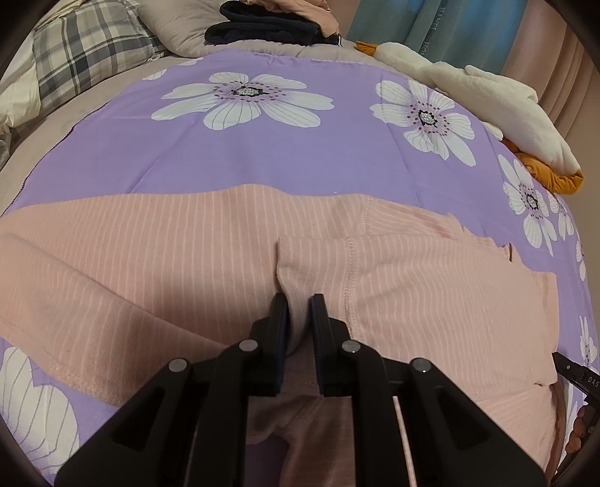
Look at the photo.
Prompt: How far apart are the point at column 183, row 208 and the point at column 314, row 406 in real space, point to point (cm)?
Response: 12.7 cm

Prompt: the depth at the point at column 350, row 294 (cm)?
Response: Somewhere near 11.8 cm.

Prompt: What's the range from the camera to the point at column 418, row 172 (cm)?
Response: Roughly 23.5 cm.

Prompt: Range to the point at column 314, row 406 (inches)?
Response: I'd say 3.3 in.

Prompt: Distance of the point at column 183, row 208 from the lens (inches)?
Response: The point at column 183, row 208 sits about 4.9 in away.

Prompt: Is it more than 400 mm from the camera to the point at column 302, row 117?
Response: No.

